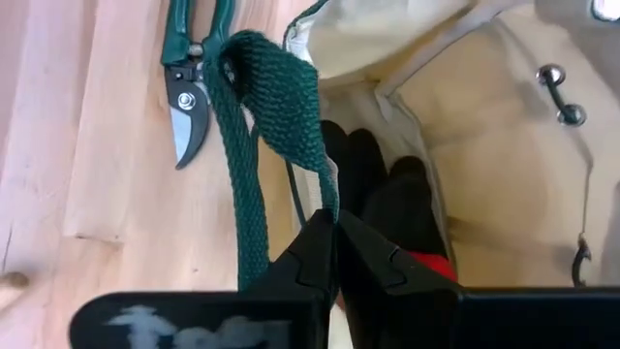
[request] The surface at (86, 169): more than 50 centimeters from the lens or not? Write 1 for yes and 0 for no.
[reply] 0
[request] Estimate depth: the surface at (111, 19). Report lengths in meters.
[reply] I'd estimate 0.233 meters.
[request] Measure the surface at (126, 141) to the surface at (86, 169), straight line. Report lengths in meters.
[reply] Around 0.035 meters, point to point.
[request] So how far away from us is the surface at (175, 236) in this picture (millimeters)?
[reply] Depth: 232 millimeters.
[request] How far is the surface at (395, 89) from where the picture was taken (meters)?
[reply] The camera is 0.244 meters from the surface at (395, 89).
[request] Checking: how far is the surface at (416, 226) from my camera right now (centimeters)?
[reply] Depth: 22.9 centimeters.
